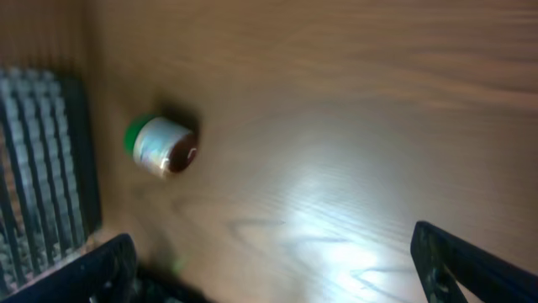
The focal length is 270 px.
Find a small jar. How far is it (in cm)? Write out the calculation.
Position in the image: (160, 142)
Endpoints: (127, 129), (190, 161)
Span in the image = √((190 − 127)² + (161 − 129)²) = 71 px
Actual span ≈ 9.7 cm
Distance from the camera = focal length × actual span / span in the image = 270 × 9.7 / 71 = 36.9 cm
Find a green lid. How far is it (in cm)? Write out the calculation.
Position in the image: (140, 121)
Endpoints: (125, 147), (146, 115)
Span in the image = √((146 − 125)² + (147 − 115)²) = 38 px
Actual span ≈ 5.6 cm
Distance from the camera = focal length × actual span / span in the image = 270 × 5.6 / 38 = 39.8 cm
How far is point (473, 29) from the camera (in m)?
0.25
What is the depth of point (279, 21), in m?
0.32
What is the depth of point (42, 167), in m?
0.44
